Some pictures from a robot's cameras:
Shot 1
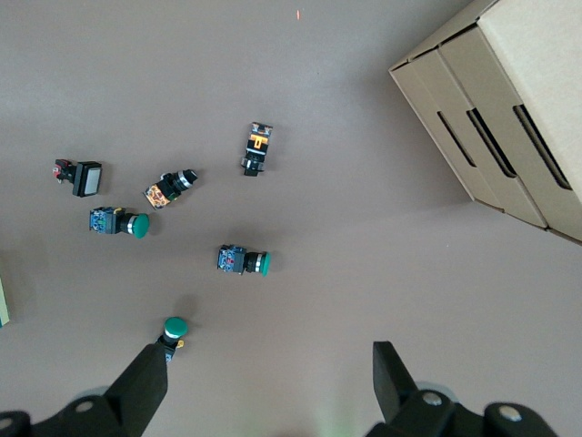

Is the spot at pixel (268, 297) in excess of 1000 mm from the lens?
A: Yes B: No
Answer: B
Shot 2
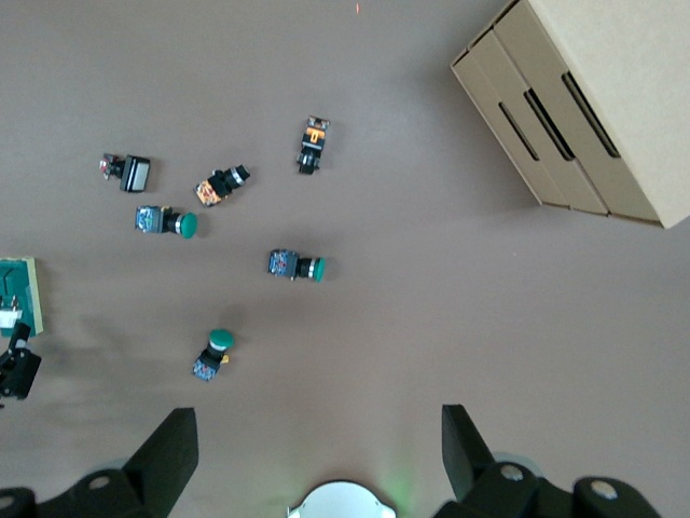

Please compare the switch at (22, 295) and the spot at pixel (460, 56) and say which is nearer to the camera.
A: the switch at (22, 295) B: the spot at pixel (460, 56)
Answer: B
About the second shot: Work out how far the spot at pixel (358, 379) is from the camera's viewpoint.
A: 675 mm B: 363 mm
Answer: A
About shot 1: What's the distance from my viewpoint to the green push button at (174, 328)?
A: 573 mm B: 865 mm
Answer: A
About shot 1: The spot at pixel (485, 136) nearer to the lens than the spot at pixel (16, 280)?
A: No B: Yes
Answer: B
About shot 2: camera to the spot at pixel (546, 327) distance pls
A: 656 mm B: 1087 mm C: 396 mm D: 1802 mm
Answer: A
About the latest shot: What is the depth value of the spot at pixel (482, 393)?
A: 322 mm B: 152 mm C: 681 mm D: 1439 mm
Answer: C
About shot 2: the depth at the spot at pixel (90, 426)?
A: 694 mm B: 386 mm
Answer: A
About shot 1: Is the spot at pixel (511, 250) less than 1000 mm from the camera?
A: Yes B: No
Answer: A
